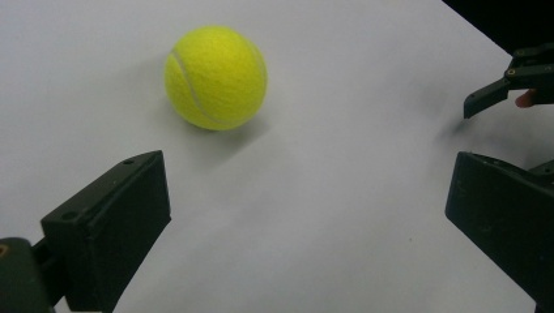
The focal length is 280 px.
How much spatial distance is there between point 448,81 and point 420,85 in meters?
0.05

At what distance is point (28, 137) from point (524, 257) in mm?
241

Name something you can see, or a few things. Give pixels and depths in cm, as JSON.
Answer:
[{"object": "ball", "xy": [216, 77], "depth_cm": 16.1}]

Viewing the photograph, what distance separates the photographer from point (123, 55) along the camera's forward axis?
0.22m

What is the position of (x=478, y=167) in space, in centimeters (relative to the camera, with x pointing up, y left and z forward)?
(-0.3, -5.8, 8.1)

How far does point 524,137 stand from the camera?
0.32 metres

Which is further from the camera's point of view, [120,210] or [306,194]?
[306,194]

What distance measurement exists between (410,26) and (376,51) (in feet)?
0.28

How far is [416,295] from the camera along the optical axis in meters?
0.20

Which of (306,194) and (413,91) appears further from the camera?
(413,91)

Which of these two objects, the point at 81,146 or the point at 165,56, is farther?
the point at 165,56

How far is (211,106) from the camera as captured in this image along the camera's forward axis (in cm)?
16.8

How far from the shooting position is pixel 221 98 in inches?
6.51

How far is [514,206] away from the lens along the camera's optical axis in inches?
2.81

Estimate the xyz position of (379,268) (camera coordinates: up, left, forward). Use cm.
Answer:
(-8.0, -7.3, 20.2)

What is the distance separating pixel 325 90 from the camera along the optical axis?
26.3cm

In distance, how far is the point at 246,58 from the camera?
0.549 ft

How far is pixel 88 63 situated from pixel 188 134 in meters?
0.09
